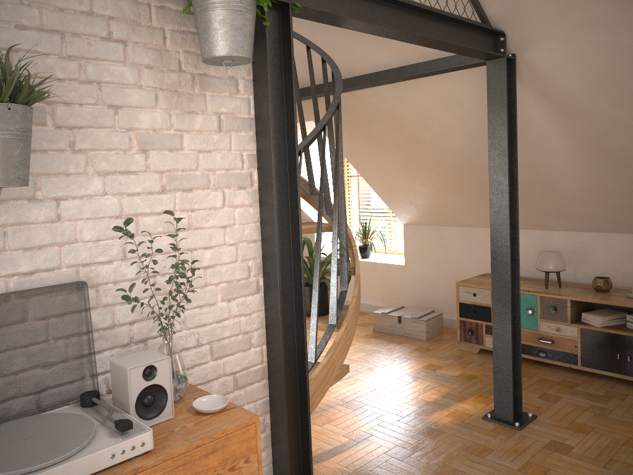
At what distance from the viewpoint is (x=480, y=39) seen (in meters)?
3.28

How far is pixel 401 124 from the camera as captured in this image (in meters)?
4.62

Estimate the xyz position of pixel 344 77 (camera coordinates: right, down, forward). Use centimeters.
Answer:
(23, -111, 442)

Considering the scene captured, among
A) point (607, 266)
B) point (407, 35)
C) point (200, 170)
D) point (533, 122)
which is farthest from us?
point (607, 266)

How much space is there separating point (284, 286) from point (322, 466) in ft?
4.86

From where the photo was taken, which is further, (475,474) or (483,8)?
(483,8)

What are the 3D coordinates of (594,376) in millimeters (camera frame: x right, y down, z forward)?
(2183, 1278, 4303)

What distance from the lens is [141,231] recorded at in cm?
185

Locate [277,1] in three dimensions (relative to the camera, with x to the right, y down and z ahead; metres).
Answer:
(-0.15, -0.83, 2.13)

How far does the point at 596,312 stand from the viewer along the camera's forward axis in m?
4.36

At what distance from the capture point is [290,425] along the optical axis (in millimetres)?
2280

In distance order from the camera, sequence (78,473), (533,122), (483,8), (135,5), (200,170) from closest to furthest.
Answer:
(78,473), (135,5), (200,170), (483,8), (533,122)

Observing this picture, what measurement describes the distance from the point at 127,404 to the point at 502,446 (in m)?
2.55

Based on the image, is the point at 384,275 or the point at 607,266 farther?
the point at 384,275

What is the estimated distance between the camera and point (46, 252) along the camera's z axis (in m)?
1.64

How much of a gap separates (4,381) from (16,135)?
2.32 feet

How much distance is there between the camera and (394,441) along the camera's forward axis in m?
3.40

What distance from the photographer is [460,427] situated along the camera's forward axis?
355 centimetres

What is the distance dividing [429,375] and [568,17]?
2.85 meters

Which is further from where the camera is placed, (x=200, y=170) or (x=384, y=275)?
(x=384, y=275)

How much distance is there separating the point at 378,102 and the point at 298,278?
2618mm

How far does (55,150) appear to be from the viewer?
1651 mm

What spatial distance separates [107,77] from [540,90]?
9.49 ft
